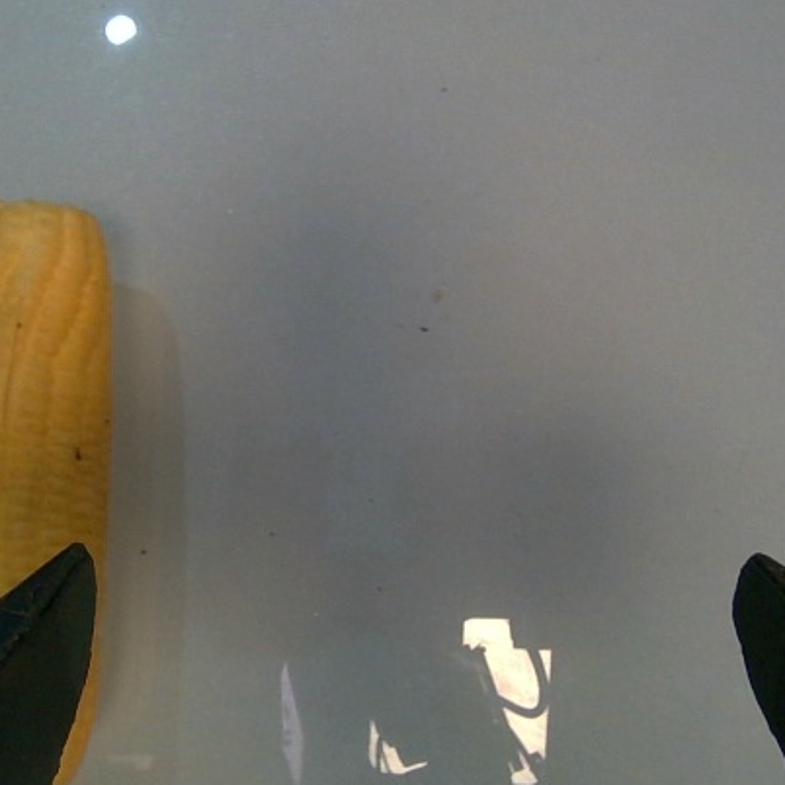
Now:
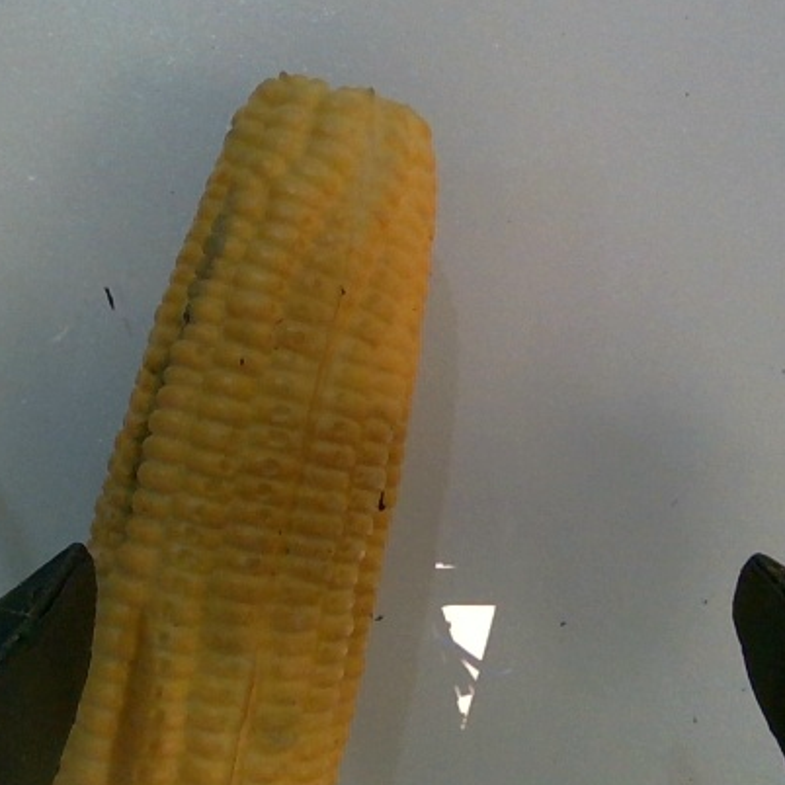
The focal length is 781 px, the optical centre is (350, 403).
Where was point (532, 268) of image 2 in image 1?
[220, 288]
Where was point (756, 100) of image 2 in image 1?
[366, 138]
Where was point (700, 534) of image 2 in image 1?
[372, 455]
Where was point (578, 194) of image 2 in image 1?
[246, 230]
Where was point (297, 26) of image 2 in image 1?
[36, 156]
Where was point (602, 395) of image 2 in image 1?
[284, 368]
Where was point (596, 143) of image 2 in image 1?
[254, 192]
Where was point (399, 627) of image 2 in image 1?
[165, 560]
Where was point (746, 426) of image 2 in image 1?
[394, 371]
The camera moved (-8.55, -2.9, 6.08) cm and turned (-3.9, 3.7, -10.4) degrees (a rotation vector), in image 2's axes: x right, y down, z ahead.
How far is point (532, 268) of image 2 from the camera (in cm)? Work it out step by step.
In image 1: (220, 288)
Lens distortion: small
Without the rotation = (220, 288) rotated by (3.9, -3.7, 10.4) degrees = (194, 205)
Shift in x = 194 - 532 = -338 px
Pixels from centre = 194 - 350 = -156 px
Depth = (focal length × move right - pixels from centre × move ahead) / shift = (781 × (-8.55) - (-156) × 6.08) / (-338) = (-6677.55 - (-948.48)) / (-338) = -5729.07 / (-338) = 16.9 cm
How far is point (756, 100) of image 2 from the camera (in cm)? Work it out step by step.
In image 1: (366, 138)
Lens distortion: small
Without the rotation = (366, 138) rotated by (3.9, -3.7, 10.4) degrees = (369, 81)
Shift in x = 369 - 756 = -387 px
Pixels from centre = 369 - 350 = 19 px
Depth = (focal length × move right - pixels from centre × move ahead) / shift = (781 × (-8.55) - 19 × 6.08) / (-387) = (-6677.55 - 115.52) / (-387) = -6793.07 / (-387) = 17.6 cm
